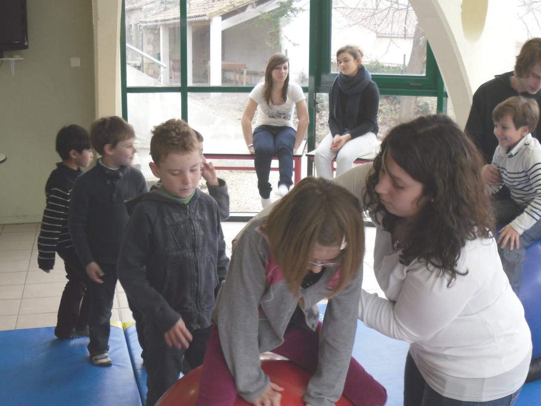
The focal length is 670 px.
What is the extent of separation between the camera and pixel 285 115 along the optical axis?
21.0 feet

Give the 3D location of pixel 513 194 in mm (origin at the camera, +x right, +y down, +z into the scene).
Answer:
(1214, -41, 3388)

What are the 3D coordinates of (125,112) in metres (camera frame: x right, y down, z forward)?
(-1.51, -0.94, 7.01)

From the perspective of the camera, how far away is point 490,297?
1796 mm

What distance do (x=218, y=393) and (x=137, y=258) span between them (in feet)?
2.94

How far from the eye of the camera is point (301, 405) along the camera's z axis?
1842 mm

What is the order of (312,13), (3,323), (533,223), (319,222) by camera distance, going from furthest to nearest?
(312,13) → (3,323) → (533,223) → (319,222)

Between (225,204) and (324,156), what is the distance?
3.25 metres

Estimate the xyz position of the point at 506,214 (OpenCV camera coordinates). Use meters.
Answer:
(1.18, 0.06, 3.38)

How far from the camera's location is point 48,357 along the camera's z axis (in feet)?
12.2

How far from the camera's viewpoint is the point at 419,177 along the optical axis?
5.61ft

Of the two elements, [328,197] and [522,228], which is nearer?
[328,197]

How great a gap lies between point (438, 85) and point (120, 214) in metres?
4.44

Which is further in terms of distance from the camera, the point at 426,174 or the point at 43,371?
the point at 43,371

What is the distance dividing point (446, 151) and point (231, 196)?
19.4ft

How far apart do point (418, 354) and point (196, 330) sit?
40.1 inches

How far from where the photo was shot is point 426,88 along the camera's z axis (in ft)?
22.8

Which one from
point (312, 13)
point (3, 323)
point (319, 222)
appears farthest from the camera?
point (312, 13)

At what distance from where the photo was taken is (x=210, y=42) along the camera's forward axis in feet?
23.2

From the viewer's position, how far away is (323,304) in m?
4.49

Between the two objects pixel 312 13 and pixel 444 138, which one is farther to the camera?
pixel 312 13

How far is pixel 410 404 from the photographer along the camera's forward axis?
212 centimetres

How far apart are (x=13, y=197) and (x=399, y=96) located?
4171mm
